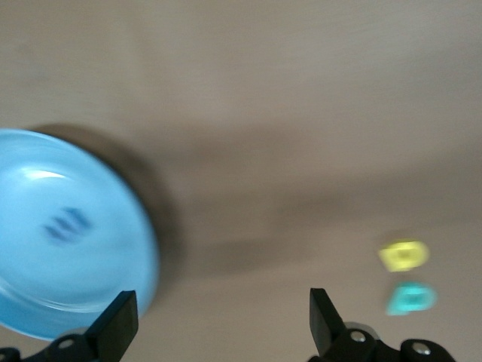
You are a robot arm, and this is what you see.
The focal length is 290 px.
Fingertips: closer than 9 cm to the blue plate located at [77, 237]? Reply YES or NO.
NO

